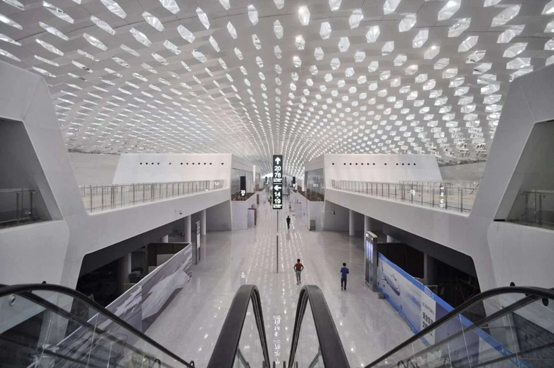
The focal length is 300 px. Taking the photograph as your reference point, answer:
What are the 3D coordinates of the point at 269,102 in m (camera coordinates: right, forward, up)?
(-0.62, 26.55, 7.14)

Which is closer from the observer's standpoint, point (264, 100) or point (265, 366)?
point (265, 366)

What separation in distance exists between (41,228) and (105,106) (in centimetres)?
2182

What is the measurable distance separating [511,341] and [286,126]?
35.7 meters

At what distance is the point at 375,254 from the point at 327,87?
14.9 meters

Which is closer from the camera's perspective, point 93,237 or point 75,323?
point 75,323

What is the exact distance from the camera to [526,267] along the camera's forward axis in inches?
190

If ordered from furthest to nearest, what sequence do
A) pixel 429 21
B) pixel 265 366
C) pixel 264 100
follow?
1. pixel 264 100
2. pixel 429 21
3. pixel 265 366

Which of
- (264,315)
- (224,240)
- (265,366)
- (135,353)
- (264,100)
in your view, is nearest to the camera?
(135,353)

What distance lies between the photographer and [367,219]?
15.7 metres

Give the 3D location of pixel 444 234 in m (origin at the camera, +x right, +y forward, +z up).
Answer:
(3.99, 7.20, -1.20)

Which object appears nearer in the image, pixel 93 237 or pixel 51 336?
pixel 51 336

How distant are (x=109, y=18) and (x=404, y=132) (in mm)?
28044

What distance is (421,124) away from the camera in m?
28.1

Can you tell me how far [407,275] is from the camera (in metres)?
8.29

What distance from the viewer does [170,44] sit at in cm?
1484

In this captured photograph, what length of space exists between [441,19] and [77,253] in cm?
1388

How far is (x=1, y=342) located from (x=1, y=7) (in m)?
12.1

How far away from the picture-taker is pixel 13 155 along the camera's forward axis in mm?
5051

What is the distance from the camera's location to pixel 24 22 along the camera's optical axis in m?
10.6

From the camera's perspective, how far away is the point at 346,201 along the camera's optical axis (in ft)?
56.4

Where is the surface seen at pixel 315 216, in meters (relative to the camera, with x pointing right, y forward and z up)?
(3.15, 24.70, -2.68)

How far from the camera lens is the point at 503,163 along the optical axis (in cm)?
532
